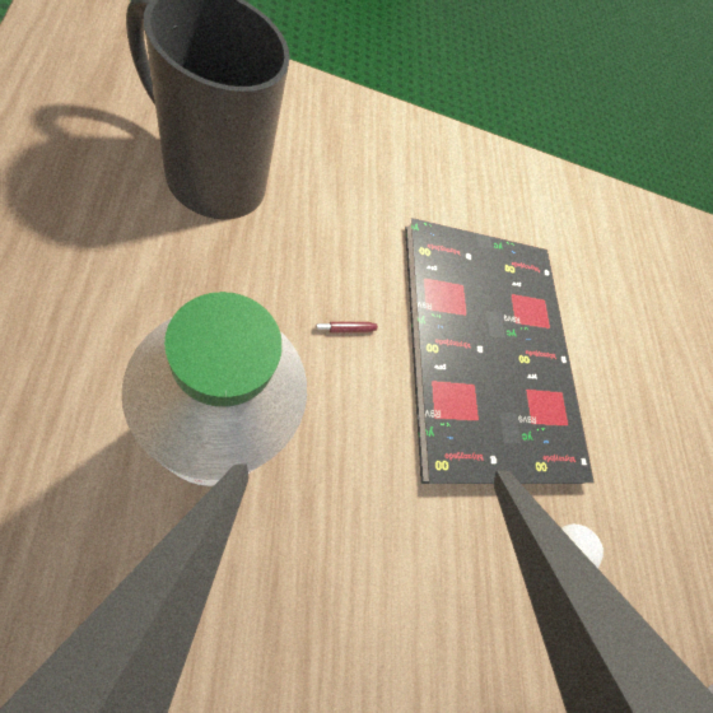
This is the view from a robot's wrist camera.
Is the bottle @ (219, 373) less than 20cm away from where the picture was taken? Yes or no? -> yes
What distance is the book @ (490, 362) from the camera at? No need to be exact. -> 32cm
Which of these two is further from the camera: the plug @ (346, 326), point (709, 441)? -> point (709, 441)
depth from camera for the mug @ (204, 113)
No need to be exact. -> 21cm
